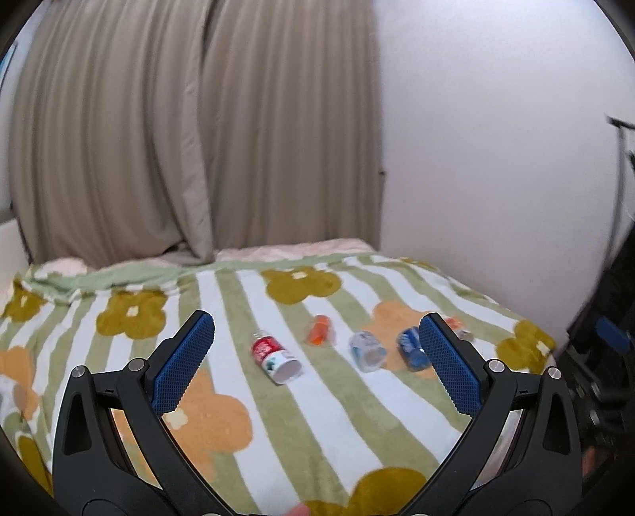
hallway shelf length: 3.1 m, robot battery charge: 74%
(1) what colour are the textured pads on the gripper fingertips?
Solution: The pads are blue.
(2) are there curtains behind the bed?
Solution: Yes, there are.
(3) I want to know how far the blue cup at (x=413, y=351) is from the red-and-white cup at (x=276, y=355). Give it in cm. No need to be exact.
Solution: 29
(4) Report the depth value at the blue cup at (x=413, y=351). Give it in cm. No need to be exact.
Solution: 47
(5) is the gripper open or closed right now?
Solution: The gripper is open.
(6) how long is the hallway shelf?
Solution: The hallway shelf is 3.1 m long.
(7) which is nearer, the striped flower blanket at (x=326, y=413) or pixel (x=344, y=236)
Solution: striped flower blanket at (x=326, y=413)
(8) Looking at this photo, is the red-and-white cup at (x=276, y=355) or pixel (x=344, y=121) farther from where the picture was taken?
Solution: pixel (x=344, y=121)
